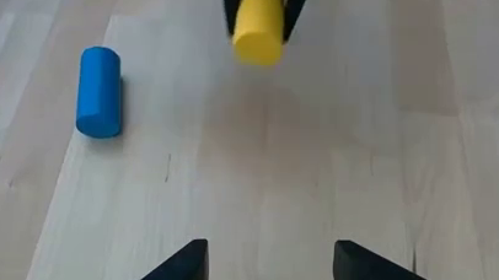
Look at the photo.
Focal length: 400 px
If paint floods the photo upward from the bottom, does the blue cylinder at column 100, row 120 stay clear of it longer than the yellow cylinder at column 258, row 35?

no

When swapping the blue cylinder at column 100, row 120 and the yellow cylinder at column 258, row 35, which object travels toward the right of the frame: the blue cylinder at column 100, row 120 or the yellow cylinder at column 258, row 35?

the blue cylinder

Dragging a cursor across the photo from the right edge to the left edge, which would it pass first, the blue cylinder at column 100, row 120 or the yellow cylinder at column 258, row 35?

the yellow cylinder

